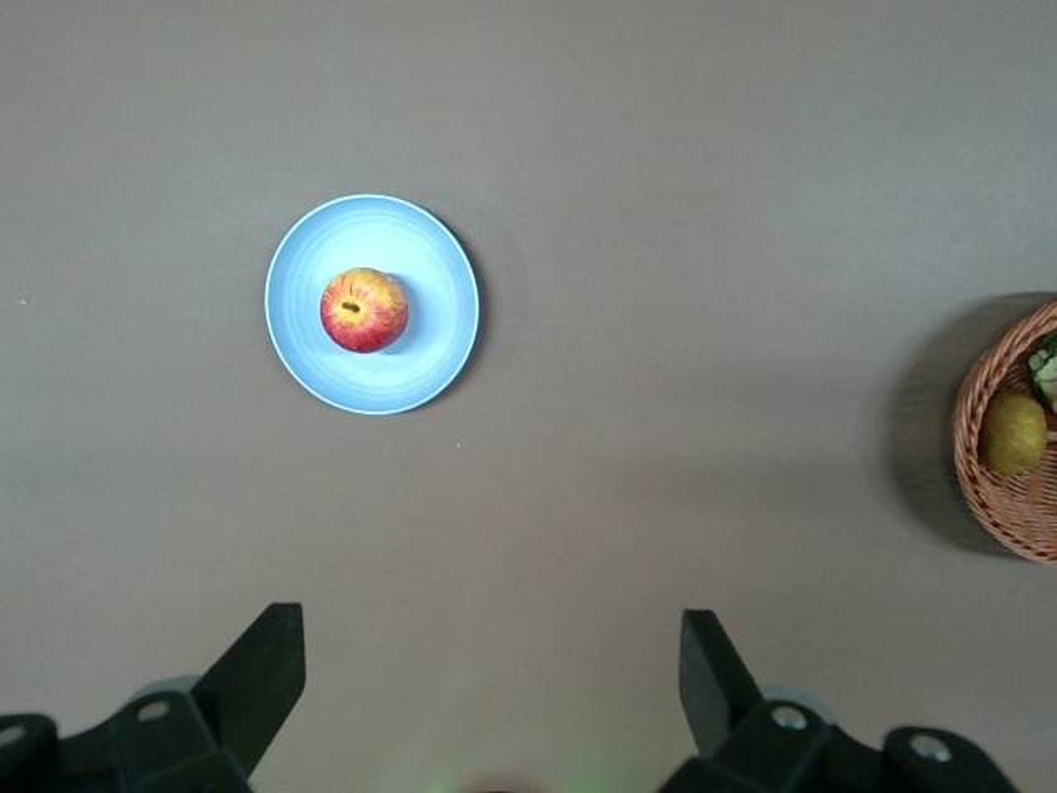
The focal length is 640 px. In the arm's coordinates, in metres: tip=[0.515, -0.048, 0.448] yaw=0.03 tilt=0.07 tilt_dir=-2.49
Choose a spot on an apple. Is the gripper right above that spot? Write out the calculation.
Apple: at (365, 301)
Going straight down, the gripper lands at: (550, 407)
Error right in the image ≈ -0.152 m
Error up in the image ≈ 0.102 m
Image right, in the arm's axes = (cos(yaw), sin(yaw)) = (cos(0.03), sin(0.03)) = (1.000, 0.030)
Image up, in the arm's axes = (-sin(yaw), cos(yaw)) = (-0.030, 1.000)
Move = error right × image right + error up × image up = -0.152 × (1.000, 0.030) + 0.102 × (-0.030, 1.000) = (-0.155, 0.097) m
New position = tip + move = (0.515, -0.048) + (-0.155, 0.097) = (0.360, 0.049) m
Distance to move = √((-0.155)² + 0.097²) = 0.183 m
Lined up (within 0.02 m)? 0.183 ≥ 0.02, so no
